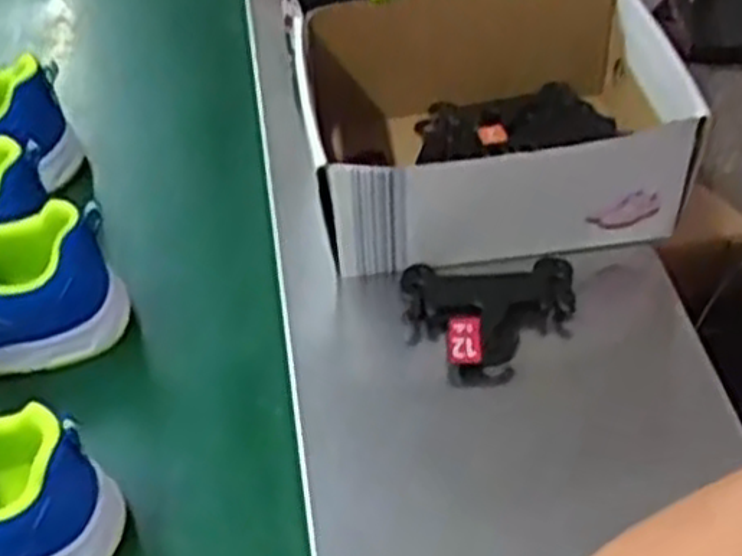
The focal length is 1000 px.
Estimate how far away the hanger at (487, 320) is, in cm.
60.5
